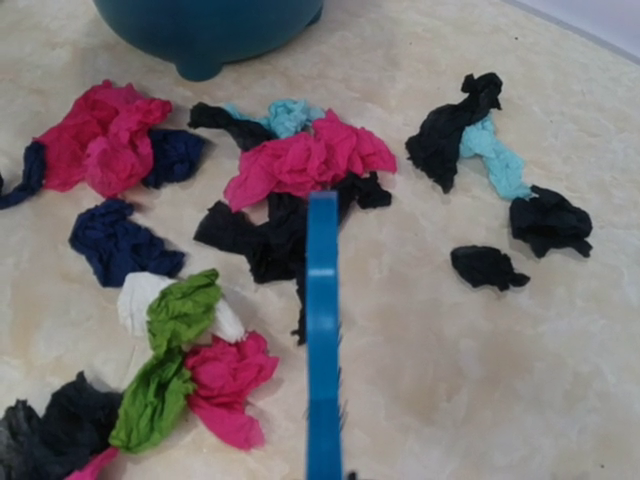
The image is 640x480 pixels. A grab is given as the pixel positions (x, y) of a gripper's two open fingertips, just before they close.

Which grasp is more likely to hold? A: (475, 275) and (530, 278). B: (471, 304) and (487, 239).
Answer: B

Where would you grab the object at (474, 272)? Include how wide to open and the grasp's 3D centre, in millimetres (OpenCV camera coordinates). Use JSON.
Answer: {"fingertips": [[483, 305], [492, 243]], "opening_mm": 47, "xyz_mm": [112, 21, 319]}

